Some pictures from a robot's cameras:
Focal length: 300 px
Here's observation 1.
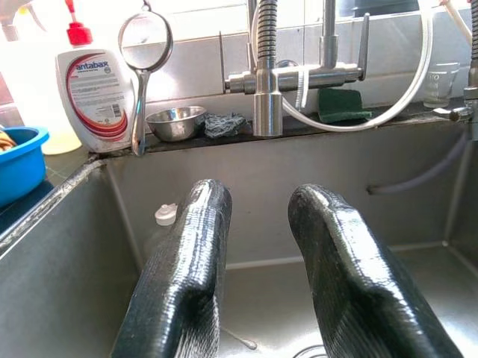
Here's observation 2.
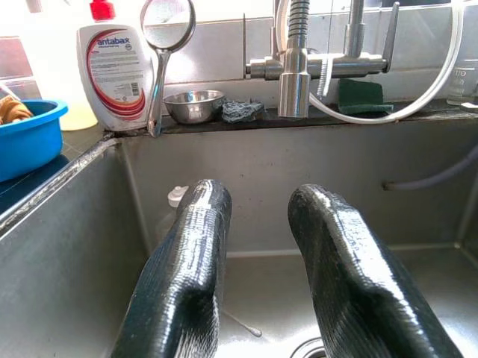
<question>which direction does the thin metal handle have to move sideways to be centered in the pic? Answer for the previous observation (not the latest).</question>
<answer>Right</answer>
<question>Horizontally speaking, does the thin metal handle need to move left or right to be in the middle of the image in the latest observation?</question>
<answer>Right</answer>
